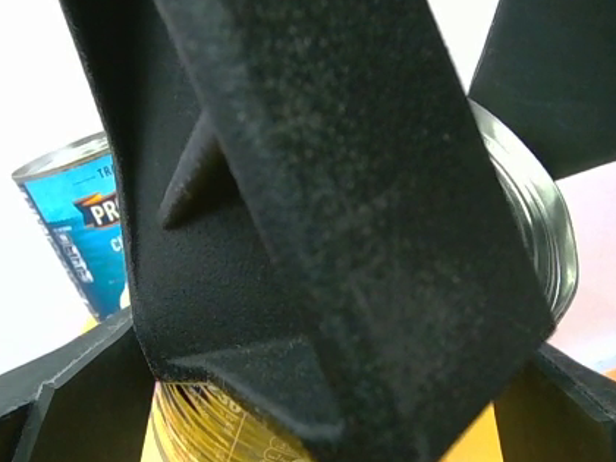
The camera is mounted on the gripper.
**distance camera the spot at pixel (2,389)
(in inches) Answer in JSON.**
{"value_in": 3.5}

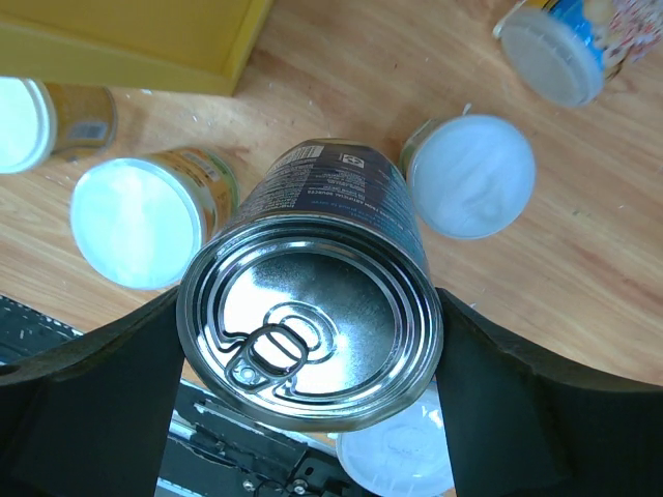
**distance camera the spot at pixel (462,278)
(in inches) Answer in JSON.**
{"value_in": 12.3}

